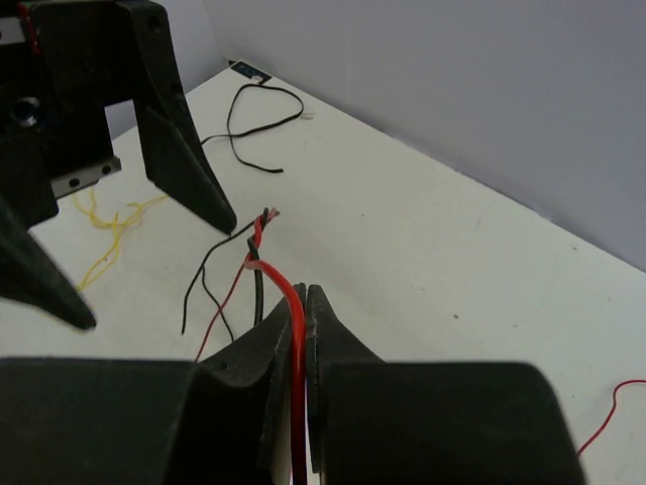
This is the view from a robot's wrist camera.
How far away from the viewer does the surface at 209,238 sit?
Around 62.5 cm
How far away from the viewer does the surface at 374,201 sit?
Around 63.7 cm
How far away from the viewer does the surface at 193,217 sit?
Around 65.2 cm
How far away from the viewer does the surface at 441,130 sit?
Around 63.4 cm
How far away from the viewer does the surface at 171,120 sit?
Around 20.4 cm
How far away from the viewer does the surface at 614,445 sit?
Around 42.0 cm
